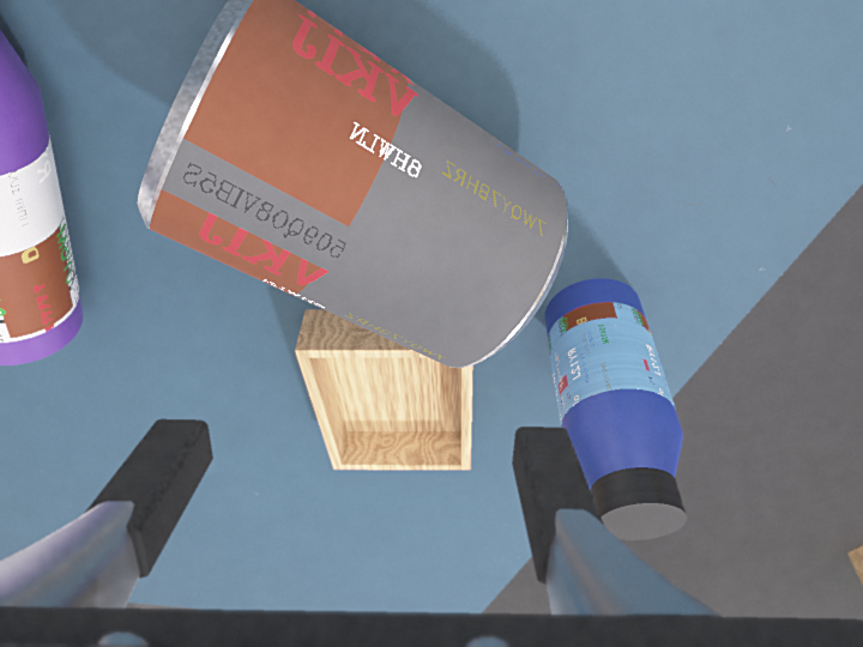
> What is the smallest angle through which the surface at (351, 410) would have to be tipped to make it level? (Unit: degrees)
0°.
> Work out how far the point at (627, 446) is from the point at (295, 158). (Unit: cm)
14.5 centimetres.
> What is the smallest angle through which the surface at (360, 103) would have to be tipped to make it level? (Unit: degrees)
64°.
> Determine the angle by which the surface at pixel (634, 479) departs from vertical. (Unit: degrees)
0°.
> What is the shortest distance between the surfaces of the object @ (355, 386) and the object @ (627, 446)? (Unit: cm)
3.4 centimetres.
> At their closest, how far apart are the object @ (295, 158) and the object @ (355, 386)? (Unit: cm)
2.8 centimetres.
